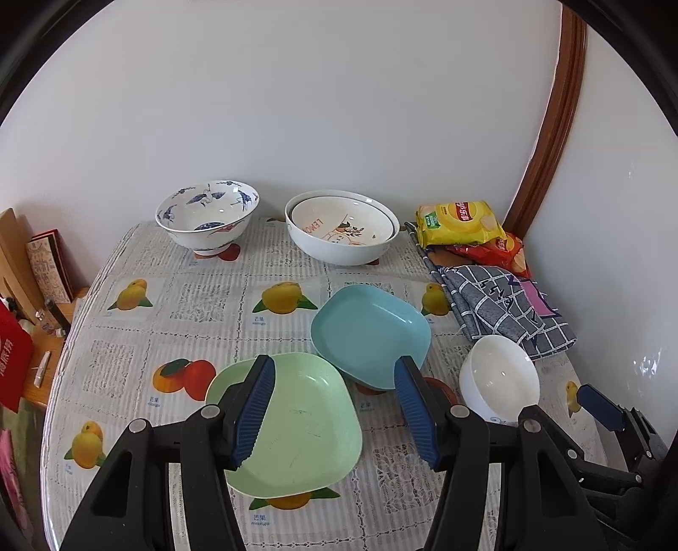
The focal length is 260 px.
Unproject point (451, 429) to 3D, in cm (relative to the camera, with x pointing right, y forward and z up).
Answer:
(3.7, 6.9, -4.3)

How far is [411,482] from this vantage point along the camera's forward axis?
0.216 m

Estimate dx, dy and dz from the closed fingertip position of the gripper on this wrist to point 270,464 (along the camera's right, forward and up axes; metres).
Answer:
(-0.063, 0.081, -0.131)

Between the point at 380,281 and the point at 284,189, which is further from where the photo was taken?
the point at 284,189

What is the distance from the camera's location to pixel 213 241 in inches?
14.16

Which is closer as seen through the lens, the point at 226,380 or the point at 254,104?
the point at 226,380

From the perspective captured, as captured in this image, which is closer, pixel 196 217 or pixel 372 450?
pixel 372 450

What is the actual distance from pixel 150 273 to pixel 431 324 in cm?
46.2

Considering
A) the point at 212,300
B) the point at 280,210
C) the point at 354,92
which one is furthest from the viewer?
the point at 280,210

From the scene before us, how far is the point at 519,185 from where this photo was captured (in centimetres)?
55.2

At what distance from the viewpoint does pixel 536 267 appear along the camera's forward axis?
0.571 m

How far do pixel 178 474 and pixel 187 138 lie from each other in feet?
1.754

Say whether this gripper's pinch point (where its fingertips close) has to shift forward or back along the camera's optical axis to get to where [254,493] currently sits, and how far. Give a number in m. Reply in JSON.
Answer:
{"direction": "forward", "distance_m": 0.039}

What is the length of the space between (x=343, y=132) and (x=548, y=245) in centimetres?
59.6

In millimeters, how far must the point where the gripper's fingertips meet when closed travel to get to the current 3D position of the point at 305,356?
147

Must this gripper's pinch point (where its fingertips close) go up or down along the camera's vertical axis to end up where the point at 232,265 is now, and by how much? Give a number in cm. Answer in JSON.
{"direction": "up", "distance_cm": 8.4}

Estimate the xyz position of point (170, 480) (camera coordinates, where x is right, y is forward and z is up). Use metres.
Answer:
(-0.167, 0.174, -0.189)

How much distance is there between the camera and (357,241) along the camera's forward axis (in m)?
0.469

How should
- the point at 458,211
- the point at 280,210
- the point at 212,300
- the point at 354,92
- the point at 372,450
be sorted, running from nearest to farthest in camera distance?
the point at 372,450 < the point at 212,300 < the point at 354,92 < the point at 458,211 < the point at 280,210

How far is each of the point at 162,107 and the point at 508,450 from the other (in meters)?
0.610

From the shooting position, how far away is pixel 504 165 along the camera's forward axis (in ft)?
1.664

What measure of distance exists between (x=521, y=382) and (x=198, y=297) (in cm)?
47.2

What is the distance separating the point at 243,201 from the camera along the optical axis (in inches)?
17.30

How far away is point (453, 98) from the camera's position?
387 mm

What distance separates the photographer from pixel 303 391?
0.874 feet

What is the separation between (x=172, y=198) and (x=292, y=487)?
18.76 inches

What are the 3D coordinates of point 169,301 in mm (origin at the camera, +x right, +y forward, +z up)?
(-242, 327, -10)
